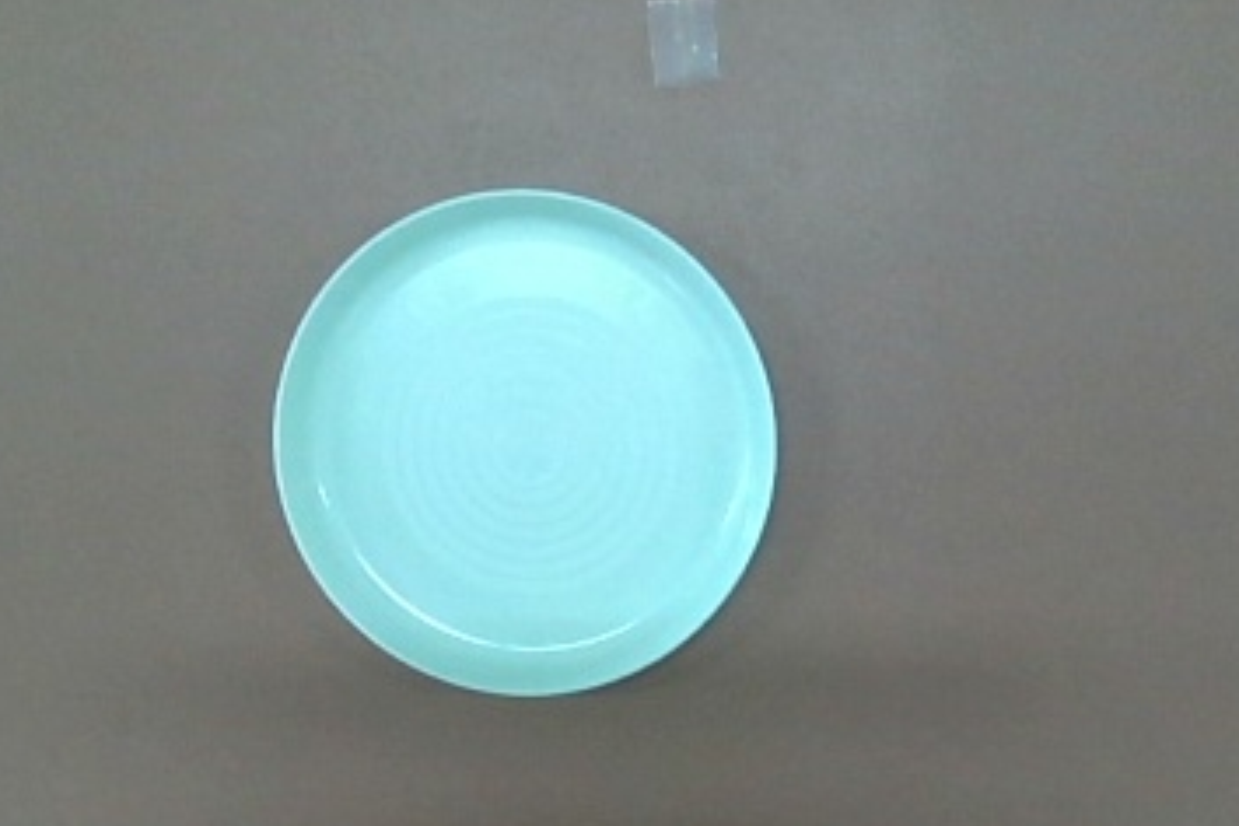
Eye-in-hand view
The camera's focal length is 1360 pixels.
Q: What's the z-distance of the green plate from the camera?
A: Roughly 19.8 in
Q: Check whether the width of the green plate is under 4 in. Reply YES or NO.
A: NO
